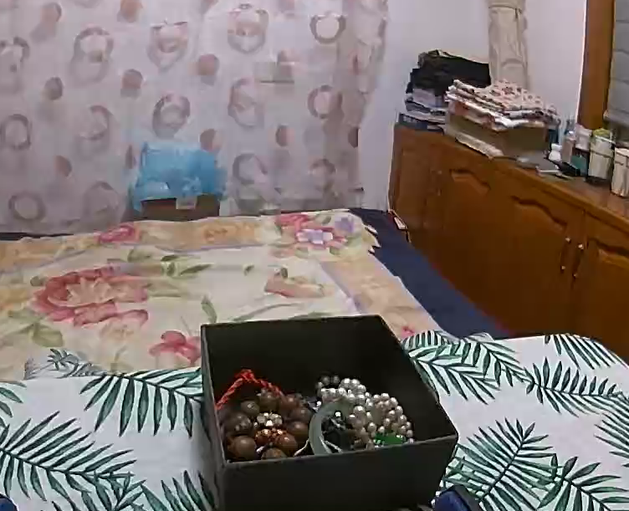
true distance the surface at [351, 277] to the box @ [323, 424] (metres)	1.0
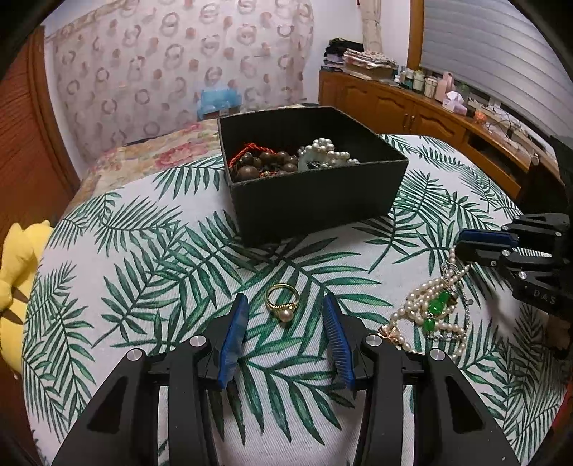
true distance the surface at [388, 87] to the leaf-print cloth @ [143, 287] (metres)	1.7
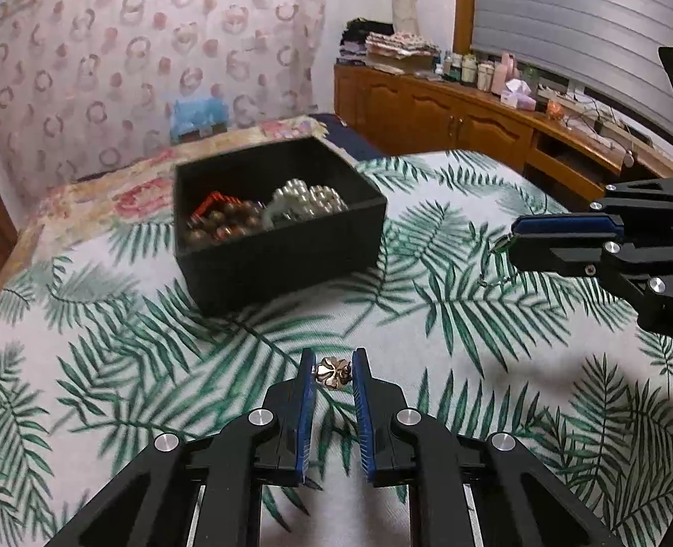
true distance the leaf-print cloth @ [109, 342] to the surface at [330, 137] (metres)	1.2
